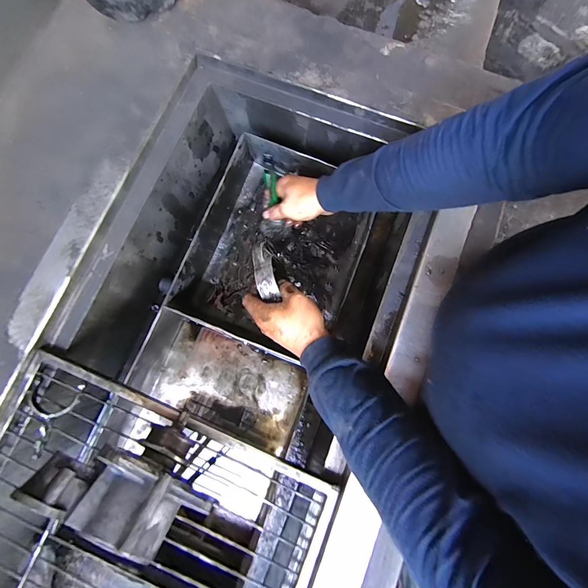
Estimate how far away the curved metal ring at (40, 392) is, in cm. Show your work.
Opposite edges: (28, 401), (80, 400)
Physical size ≈ 6.7 cm
Size in pixels = sqrt((80 - 28)^2 + (401 - 400)^2) = 52 px
Focal length ≈ 330 px
Depth = focal length * physical size / size in pixels = 330 * 6.7 / 52 = 42.5 cm
